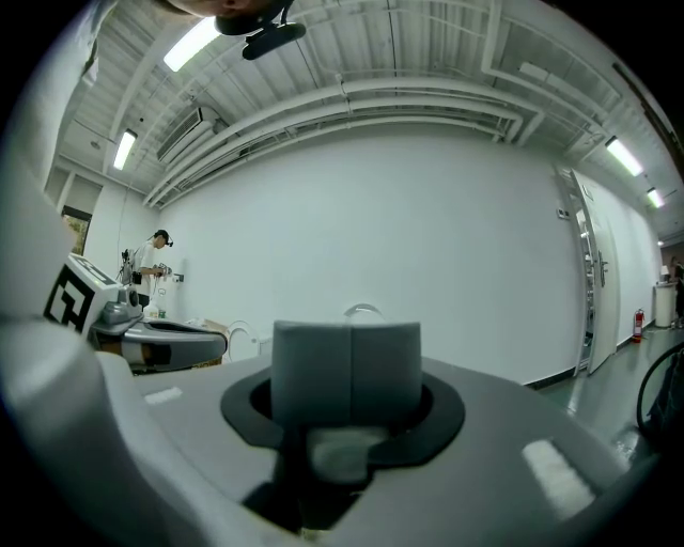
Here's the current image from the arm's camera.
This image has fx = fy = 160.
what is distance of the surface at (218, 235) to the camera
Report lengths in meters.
1.461m or so.
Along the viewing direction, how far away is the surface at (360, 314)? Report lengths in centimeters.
Roughly 95.8cm.
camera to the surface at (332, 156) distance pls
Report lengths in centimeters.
The camera is 126.4cm from the surface at (332, 156).
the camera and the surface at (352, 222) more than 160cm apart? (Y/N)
N.
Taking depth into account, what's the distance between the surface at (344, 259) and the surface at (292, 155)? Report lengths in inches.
Looks like 48.8in.
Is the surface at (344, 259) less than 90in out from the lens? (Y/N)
Y.
